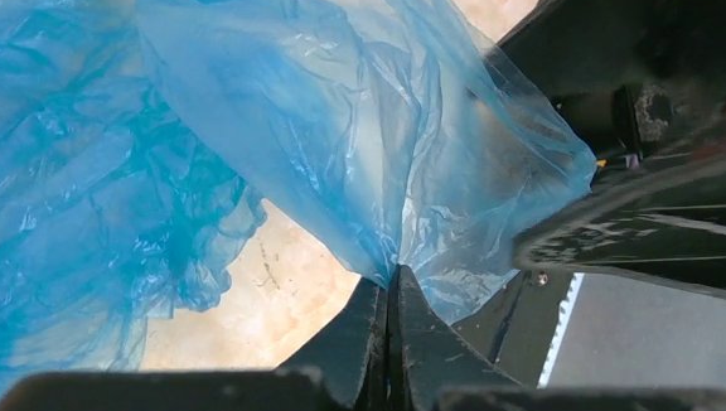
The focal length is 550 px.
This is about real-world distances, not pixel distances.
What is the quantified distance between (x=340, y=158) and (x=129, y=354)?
0.579ft

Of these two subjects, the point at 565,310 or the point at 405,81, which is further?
the point at 565,310

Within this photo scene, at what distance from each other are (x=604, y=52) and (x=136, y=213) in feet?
0.71

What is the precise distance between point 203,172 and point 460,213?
0.15m

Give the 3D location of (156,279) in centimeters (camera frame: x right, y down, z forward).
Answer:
(-10.3, 3.7, 27.7)

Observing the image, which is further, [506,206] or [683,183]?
[506,206]

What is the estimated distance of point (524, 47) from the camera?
199 mm

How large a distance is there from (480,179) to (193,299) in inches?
7.13

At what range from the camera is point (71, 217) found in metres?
0.25

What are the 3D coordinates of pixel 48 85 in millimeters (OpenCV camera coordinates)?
(-142, -54, 251)

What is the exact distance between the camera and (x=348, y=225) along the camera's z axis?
154 millimetres

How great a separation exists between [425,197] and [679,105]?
0.11 metres

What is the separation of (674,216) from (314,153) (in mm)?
100

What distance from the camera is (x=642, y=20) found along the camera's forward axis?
0.19m

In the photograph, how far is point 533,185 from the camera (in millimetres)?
178

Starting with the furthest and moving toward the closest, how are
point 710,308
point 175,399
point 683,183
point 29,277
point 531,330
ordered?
1. point 710,308
2. point 531,330
3. point 29,277
4. point 683,183
5. point 175,399

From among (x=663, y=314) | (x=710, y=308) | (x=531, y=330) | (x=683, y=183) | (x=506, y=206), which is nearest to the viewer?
(x=683, y=183)

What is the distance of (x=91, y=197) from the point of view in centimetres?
25.2

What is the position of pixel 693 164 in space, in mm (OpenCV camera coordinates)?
(76, -9, 121)

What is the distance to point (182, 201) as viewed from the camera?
27.2 centimetres

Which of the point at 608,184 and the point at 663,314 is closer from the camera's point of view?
the point at 608,184

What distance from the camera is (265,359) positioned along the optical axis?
311 millimetres

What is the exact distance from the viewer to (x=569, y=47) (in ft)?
0.65
